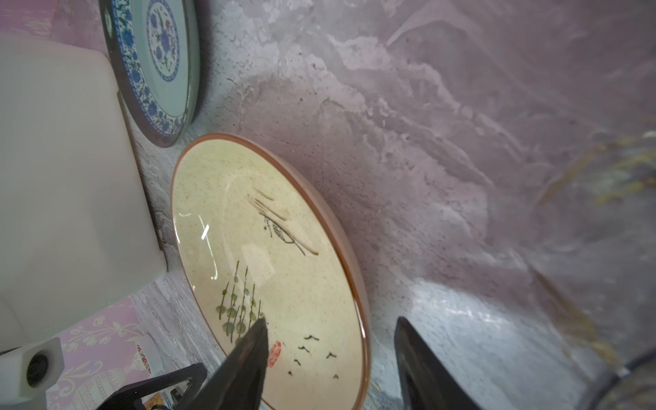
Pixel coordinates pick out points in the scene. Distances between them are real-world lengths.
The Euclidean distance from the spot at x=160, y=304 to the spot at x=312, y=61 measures 19.6 in.
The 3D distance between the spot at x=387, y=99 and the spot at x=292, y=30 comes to 2.4 in.
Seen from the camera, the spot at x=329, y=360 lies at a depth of 5.9 in.
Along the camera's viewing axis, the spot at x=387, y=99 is 3.8 in out.
